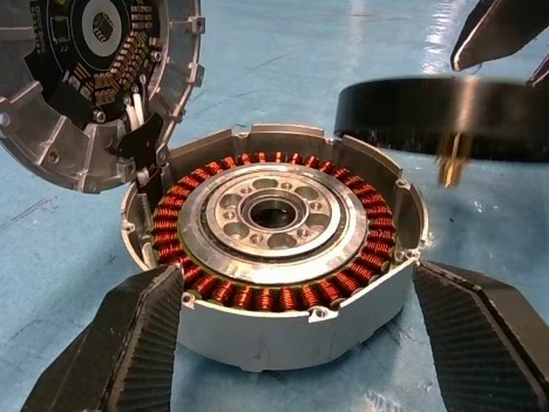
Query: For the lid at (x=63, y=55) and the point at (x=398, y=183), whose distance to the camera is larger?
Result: The point at (x=398, y=183).
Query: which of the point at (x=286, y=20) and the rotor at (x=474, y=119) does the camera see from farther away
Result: The point at (x=286, y=20).
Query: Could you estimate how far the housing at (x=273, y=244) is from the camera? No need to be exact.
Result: 0.14 m.
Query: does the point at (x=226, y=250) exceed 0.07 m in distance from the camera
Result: Yes.
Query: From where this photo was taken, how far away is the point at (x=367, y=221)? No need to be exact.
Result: 0.15 m.
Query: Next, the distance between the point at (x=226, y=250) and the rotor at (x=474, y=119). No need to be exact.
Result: 0.08 m.
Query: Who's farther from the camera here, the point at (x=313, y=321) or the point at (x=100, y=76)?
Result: The point at (x=100, y=76).
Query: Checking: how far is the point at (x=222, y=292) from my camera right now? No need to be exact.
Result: 0.13 m.
